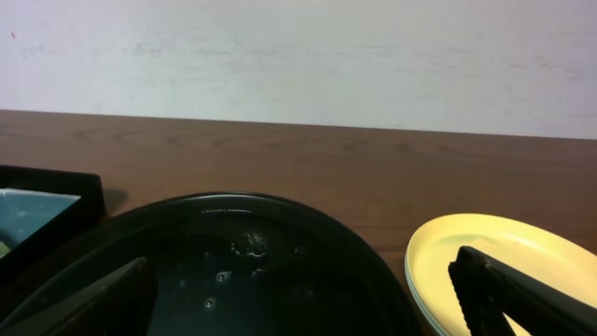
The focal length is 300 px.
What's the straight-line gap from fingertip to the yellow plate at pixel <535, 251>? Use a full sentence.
The distance from the fingertips to the yellow plate at pixel <535, 251> is 0.330 meters.
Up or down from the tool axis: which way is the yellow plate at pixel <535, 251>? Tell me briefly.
You'd move down.
